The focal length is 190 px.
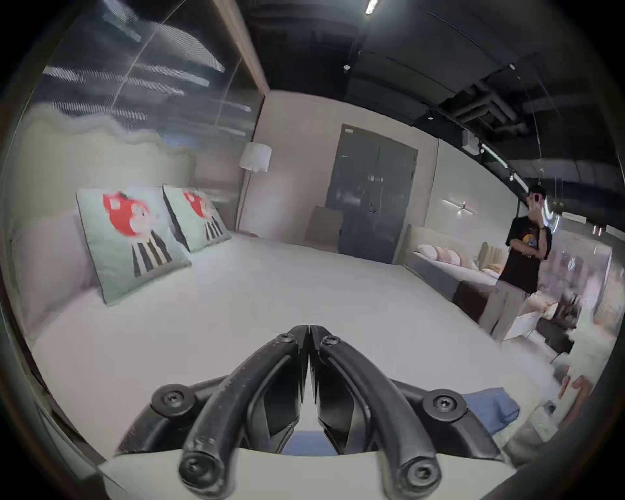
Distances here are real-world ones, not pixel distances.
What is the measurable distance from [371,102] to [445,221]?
8.450 ft

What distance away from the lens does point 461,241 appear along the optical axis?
2.99 metres

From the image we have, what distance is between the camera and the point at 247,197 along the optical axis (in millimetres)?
2774

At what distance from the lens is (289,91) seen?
237.8cm

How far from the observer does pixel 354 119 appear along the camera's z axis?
8.343 ft

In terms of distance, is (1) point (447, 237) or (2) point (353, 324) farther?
(1) point (447, 237)

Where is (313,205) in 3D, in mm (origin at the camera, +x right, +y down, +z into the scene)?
(16, -701, 2877)

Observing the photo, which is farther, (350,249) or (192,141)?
(350,249)

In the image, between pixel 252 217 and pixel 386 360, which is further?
pixel 252 217

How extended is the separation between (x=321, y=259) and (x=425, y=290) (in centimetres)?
71.2

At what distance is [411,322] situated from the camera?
0.62 m

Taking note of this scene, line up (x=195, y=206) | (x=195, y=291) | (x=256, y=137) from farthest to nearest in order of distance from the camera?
1. (x=256, y=137)
2. (x=195, y=206)
3. (x=195, y=291)

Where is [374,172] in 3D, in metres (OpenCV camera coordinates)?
(1.011, -1.280, 2.784)

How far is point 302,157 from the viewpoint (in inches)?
105.52

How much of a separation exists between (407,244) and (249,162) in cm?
273.2

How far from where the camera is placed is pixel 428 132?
2617 mm

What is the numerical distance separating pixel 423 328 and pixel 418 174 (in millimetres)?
3131

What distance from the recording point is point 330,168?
2745 millimetres

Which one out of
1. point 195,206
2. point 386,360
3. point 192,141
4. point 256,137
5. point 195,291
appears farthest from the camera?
point 256,137

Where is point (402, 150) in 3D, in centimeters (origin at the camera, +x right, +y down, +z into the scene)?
(155.5, -172.7, 269.3)

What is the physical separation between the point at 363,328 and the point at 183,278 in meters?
0.65

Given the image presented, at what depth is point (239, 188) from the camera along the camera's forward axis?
254.6 centimetres

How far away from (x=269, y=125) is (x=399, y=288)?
2.98 m
